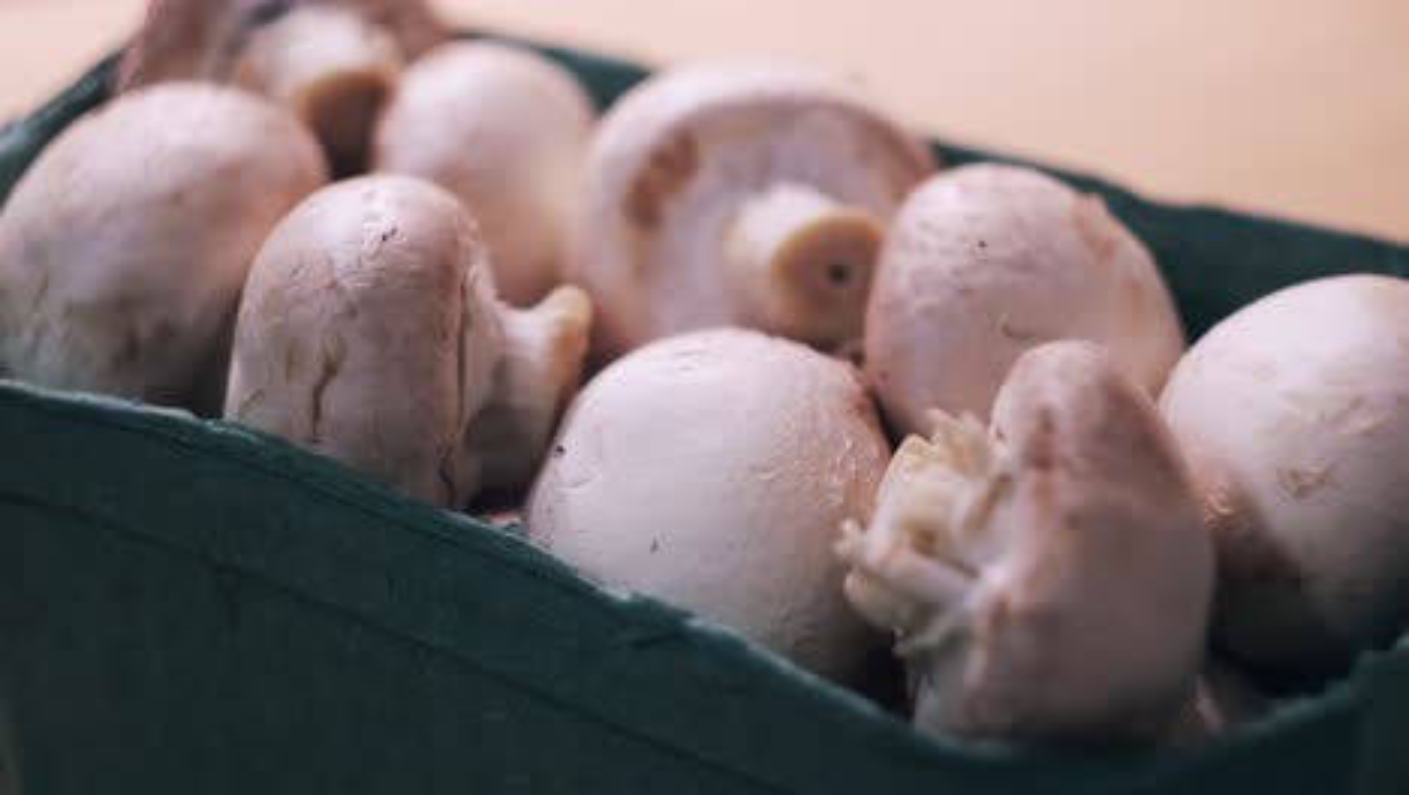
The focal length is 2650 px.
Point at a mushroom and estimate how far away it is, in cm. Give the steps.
Location: (1043, 561)
Endpoints: (1043, 347), (1043, 742)
Size in pixels = 742 − 347 = 395 px
Real size ≈ 4.4 cm
Depth = focal length × real size / size in pixels = 2650 × 4.4 / 395 = 29.5 cm
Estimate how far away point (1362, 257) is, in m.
0.380
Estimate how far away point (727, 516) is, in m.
0.334
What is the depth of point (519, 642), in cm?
32.4
